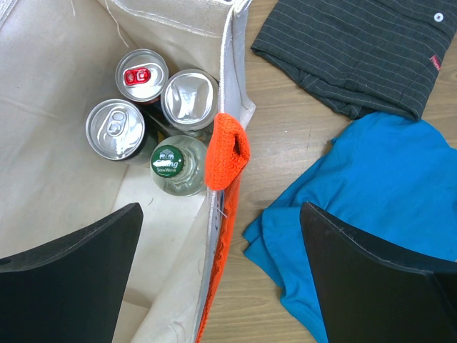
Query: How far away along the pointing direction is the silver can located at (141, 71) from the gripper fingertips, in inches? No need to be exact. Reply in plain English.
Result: Around 7 in forward.
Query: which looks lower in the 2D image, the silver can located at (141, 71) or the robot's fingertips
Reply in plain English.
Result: The robot's fingertips are lower in the 2D image.
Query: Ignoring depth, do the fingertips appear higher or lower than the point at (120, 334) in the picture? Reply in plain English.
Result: In the picture, the fingertips appear higher than the point at (120, 334).
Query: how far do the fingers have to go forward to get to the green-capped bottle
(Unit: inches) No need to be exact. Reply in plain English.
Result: About 3 in along the axis.
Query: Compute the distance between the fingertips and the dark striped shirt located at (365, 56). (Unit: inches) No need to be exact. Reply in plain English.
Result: Distance is 14 in.
